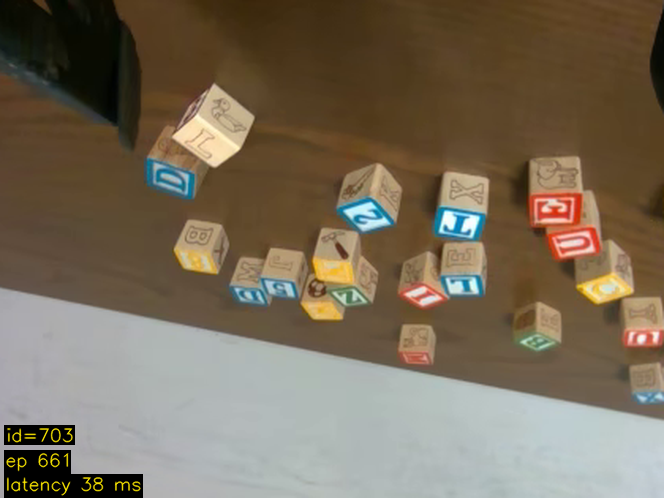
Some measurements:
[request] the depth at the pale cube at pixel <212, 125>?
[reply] About 29.8 cm from the camera.
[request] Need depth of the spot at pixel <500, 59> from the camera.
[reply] Somewhere near 25.0 cm.
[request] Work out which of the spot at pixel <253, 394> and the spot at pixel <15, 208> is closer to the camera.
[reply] Going with the spot at pixel <15, 208>.
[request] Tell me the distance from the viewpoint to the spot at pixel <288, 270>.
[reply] Depth: 43.0 cm.
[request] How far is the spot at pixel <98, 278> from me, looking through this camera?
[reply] About 56.6 cm from the camera.
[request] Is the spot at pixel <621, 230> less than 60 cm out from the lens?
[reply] yes
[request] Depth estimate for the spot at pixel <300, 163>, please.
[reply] Looks like 34.9 cm.
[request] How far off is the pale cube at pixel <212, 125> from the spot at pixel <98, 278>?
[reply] roughly 33.5 cm
